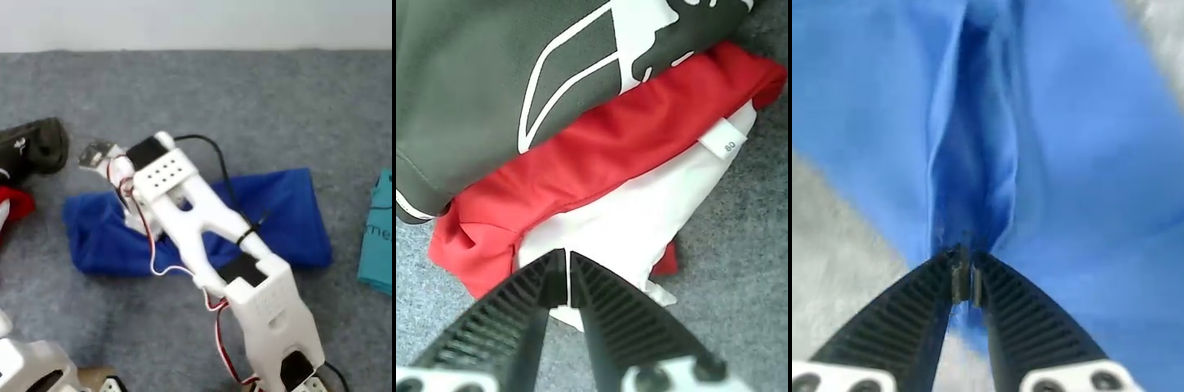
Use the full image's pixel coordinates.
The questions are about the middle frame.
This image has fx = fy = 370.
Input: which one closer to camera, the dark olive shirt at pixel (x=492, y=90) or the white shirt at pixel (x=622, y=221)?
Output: The dark olive shirt
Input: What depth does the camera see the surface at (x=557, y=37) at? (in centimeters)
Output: Roughly 15.9 cm
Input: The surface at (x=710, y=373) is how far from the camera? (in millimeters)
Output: Roughly 74 mm
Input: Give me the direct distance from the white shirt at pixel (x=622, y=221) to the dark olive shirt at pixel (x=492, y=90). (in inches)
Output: Roughly 3.5 in
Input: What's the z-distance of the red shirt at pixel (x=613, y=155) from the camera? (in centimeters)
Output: Roughly 17.8 cm
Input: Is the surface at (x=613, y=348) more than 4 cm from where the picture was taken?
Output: Yes
